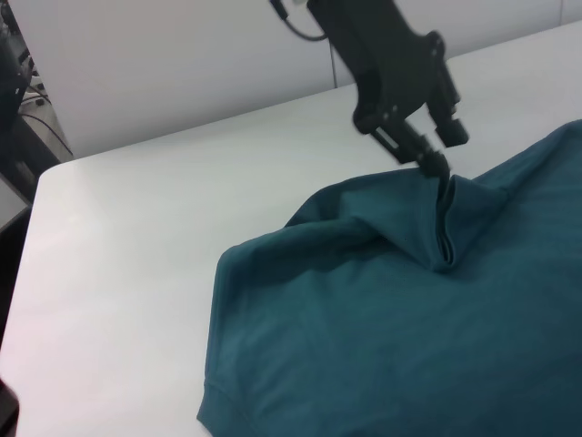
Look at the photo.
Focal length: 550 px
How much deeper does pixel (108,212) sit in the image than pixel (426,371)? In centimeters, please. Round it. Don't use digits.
twenty-six centimetres

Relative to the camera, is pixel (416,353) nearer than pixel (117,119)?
yes

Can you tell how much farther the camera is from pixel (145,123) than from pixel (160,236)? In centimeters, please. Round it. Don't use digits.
twenty-three centimetres

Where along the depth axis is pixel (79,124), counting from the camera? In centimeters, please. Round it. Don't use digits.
seventy-six centimetres

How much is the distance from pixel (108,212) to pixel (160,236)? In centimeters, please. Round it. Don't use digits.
ten centimetres

